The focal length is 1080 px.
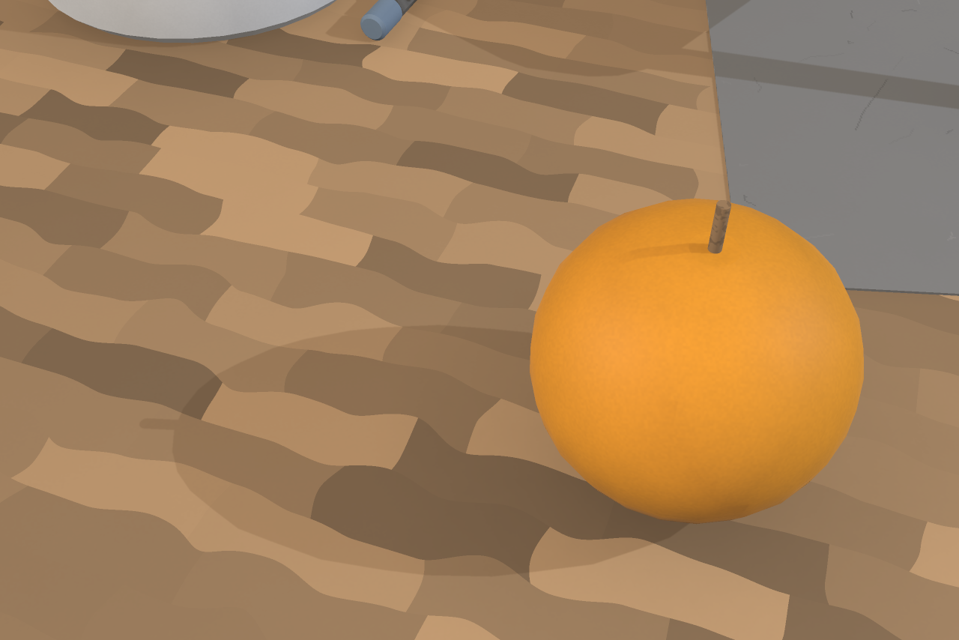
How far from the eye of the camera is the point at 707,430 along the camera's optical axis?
0.597ft

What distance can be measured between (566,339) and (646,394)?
0.063ft

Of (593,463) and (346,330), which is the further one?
(346,330)

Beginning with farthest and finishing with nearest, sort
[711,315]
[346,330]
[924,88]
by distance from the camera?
[924,88] → [346,330] → [711,315]

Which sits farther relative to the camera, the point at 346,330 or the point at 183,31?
the point at 183,31

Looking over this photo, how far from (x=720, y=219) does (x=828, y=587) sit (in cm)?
7.8

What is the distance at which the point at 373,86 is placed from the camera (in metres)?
0.328

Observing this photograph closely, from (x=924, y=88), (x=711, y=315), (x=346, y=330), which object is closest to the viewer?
(x=711, y=315)

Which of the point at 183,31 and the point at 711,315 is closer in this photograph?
the point at 711,315

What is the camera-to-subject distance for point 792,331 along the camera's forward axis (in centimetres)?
18.3

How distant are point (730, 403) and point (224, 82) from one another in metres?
0.211

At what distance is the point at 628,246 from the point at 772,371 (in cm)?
3.4

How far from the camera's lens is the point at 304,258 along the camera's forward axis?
0.902 ft

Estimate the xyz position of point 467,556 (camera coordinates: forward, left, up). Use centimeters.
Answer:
(21.4, 0.2, -4.7)

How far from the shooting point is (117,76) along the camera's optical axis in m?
0.332

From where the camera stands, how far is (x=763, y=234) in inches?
7.66

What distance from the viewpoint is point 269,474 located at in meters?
0.228

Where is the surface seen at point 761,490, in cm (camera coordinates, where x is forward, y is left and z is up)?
(19.0, -5.0, -3.0)

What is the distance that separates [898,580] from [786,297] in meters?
0.067

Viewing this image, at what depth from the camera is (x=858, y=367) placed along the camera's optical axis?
19.4 cm

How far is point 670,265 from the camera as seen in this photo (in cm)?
18.8

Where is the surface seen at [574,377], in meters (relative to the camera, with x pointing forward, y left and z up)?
(0.192, -0.017, -0.010)

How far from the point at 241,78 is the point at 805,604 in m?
0.225
